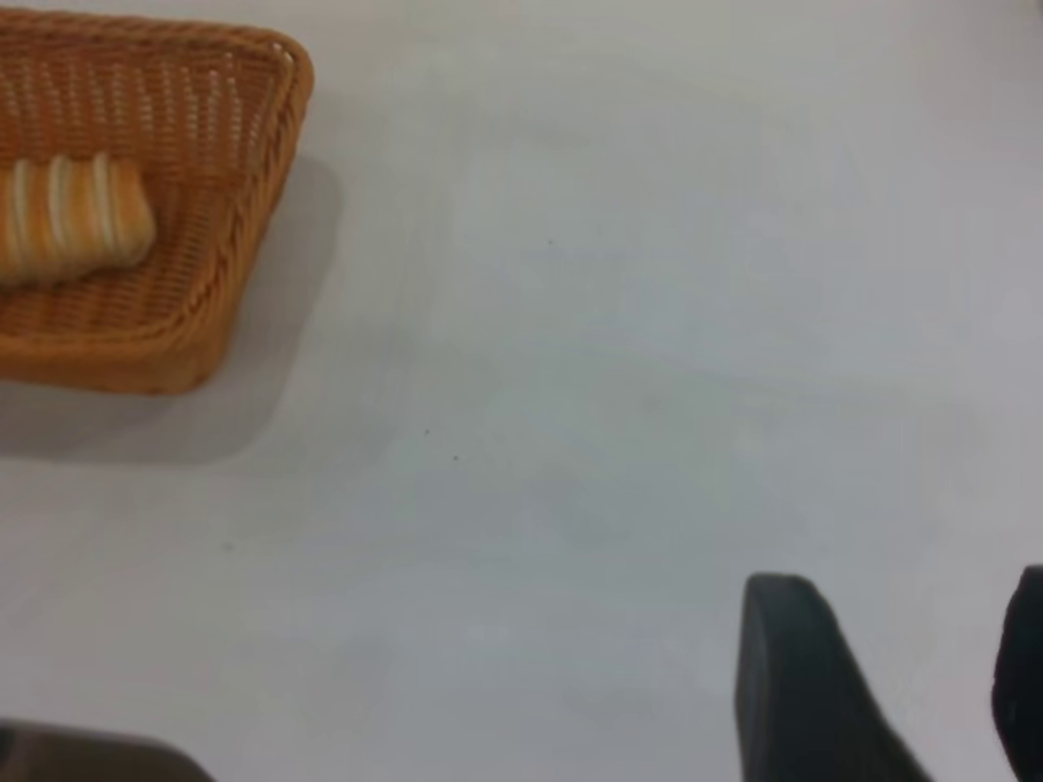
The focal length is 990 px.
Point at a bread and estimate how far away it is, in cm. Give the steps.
Pixel: (77, 219)
Edge pixels: (71, 162), (79, 276)
Size in pixels = sqrt((79 - 71)^2 + (276 - 162)^2) = 114 px
True size: about 5.6 cm
Depth = focal length * true size / size in pixels = 990 * 5.6 / 114 = 48.6 cm
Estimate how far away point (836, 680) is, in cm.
9.8
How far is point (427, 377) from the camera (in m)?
0.493
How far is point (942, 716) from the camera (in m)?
0.412
